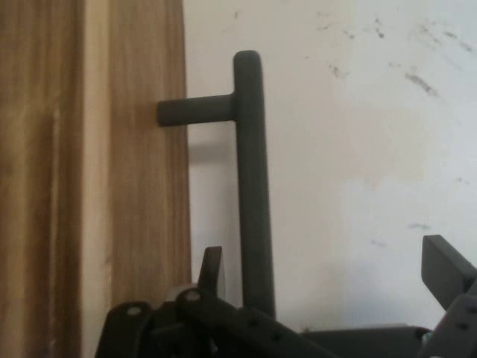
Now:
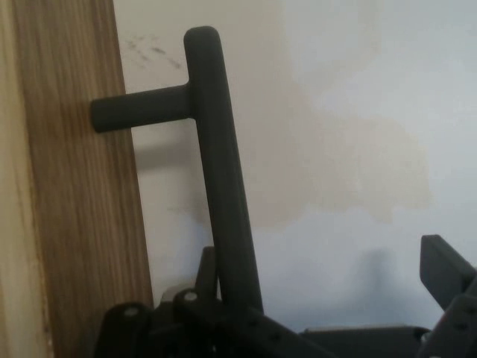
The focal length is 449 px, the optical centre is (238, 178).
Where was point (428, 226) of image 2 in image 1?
out of view
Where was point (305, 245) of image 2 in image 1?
out of view
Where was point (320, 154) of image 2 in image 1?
out of view
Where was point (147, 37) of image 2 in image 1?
[442, 22]
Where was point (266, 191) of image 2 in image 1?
out of view
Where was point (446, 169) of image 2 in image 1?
out of view
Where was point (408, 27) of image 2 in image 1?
out of view
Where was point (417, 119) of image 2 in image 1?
out of view
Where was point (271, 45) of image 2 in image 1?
out of view
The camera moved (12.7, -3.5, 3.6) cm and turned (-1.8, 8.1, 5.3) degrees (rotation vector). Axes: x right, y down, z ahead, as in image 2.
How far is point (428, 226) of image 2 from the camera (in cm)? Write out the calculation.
In image 1: out of view, so can't triangulate
Estimated depth ≈ 23.5 cm
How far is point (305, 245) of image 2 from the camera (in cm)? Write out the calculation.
In image 1: out of view, so can't triangulate
Estimated depth ≈ 23.8 cm
